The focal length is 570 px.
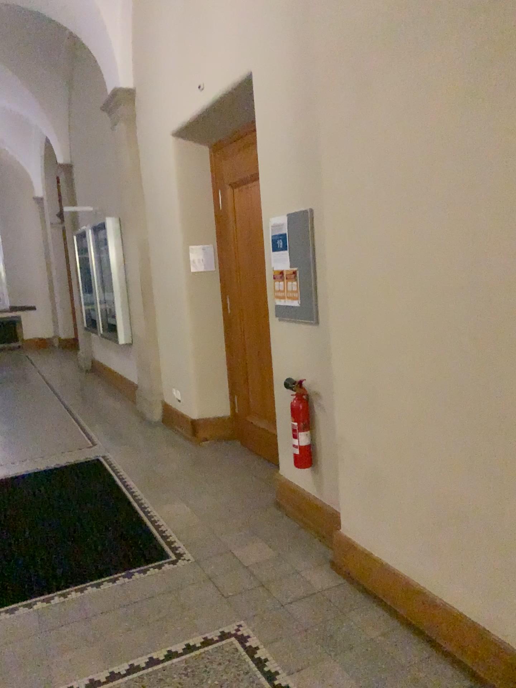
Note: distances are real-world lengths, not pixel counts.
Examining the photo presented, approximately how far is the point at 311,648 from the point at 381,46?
2354 mm

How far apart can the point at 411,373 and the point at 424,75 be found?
42.4 inches

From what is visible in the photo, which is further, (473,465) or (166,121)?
(166,121)

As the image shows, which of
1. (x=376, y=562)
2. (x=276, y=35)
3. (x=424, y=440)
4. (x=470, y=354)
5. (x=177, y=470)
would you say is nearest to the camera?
(x=470, y=354)

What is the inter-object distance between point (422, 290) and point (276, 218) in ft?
4.40

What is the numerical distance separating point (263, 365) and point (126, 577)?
6.33 feet

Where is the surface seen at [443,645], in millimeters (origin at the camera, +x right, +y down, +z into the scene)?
(711, 1176, 2174)

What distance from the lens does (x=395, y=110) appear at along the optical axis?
2.12 meters

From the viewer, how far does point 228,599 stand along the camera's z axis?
263cm

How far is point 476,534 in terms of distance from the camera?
2.02 metres

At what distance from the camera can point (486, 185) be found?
70.5 inches

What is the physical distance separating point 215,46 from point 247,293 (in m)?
1.80

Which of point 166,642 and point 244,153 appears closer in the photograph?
point 166,642

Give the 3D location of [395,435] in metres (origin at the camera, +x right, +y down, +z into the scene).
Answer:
(0.57, 0.41, 2.36)

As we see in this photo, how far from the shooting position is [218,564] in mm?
2945

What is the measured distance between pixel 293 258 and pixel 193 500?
175 cm

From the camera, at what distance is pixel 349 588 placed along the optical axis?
104 inches

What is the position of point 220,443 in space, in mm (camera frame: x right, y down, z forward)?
(-315, 925, 4930)

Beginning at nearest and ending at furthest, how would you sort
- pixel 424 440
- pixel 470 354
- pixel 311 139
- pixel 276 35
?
1. pixel 470 354
2. pixel 424 440
3. pixel 311 139
4. pixel 276 35

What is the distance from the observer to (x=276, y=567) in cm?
288

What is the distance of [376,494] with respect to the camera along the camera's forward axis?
2.53m

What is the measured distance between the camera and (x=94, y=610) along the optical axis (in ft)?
8.61

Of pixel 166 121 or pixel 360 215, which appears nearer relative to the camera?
pixel 360 215
